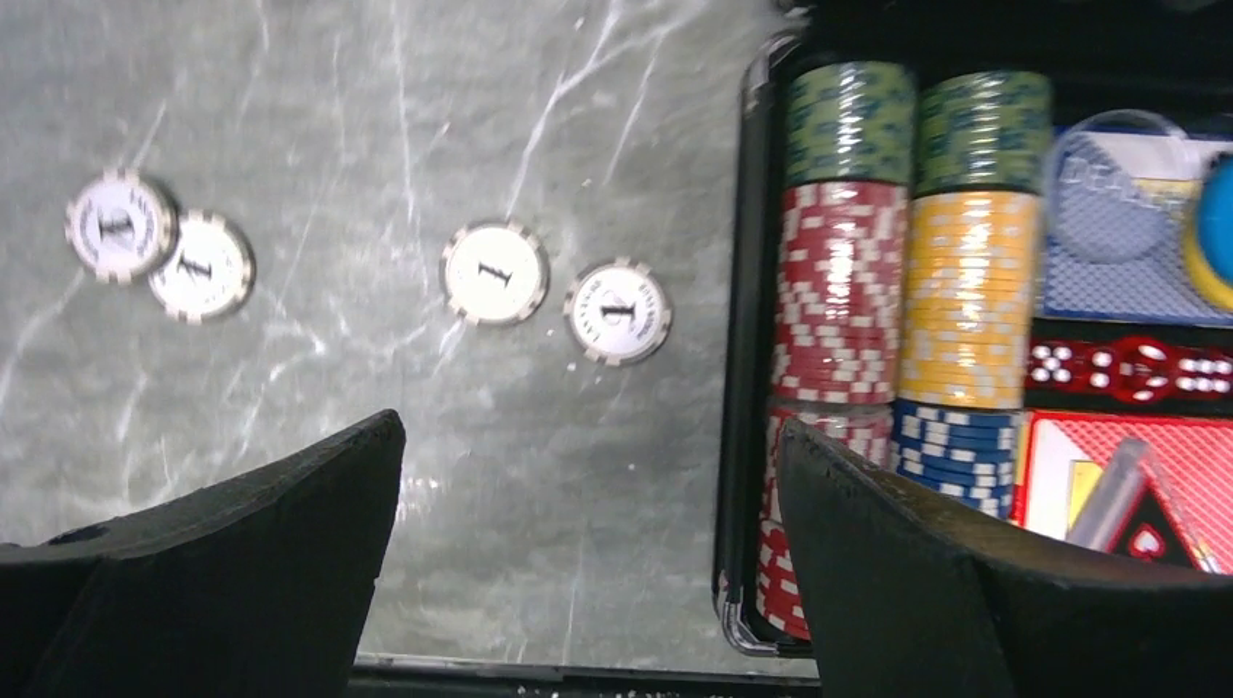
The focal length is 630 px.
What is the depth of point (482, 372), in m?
0.236
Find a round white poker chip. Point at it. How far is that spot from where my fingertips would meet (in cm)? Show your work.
Where the fingertips would meet: at (589, 426), depth ≈ 14.9 cm
Round white poker chip: at (618, 309), depth ≈ 23.3 cm
Forward = object depth - fingertip depth = 23.3 - 14.9 = 8.4 cm
Right of the fingertips ≈ 0.8 cm
Down from the fingertips ≈ -3.4 cm
Total distance = √(forward² + right² + down²) = √(8.4² + 0.8² + (-3.4)²) = 9.1 cm
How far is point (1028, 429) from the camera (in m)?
0.217
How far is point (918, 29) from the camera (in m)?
0.192
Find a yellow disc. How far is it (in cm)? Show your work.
Location: (1209, 284)
Edges: (1182, 236), (1225, 308)
Apparent size = √((1225 - 1182)² + (308 - 236)²) = 84 px
Physical size ≈ 2.9 cm
Distance from the camera = focal length · physical size / apparent size = 630 · 2.9 / 84 = 21.8 cm
